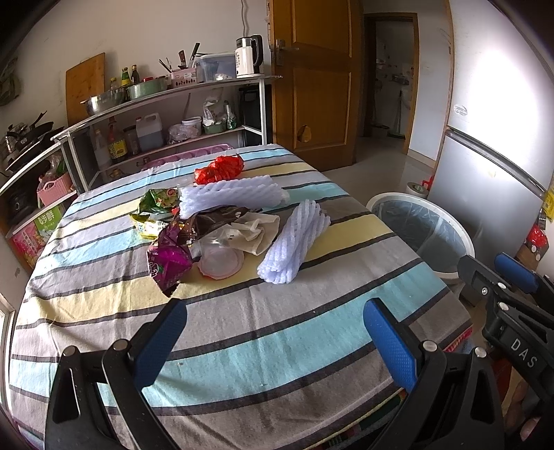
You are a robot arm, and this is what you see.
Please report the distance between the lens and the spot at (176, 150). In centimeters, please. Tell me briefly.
Depth: 114.2 cm.

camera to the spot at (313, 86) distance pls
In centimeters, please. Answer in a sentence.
I'd say 111.2 cm.

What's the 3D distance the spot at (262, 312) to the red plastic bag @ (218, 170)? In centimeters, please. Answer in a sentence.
It's about 22.6 cm.

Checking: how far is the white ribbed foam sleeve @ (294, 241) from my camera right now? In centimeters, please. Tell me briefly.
Estimated at 19.7 cm.

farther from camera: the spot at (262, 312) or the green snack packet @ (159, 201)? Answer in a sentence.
The more distant is the green snack packet @ (159, 201).

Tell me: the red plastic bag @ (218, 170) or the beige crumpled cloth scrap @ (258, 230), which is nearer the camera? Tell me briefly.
the beige crumpled cloth scrap

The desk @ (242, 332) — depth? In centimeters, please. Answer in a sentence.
Its depth is about 16.0 cm.

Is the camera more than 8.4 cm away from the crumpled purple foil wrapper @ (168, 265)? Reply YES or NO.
YES

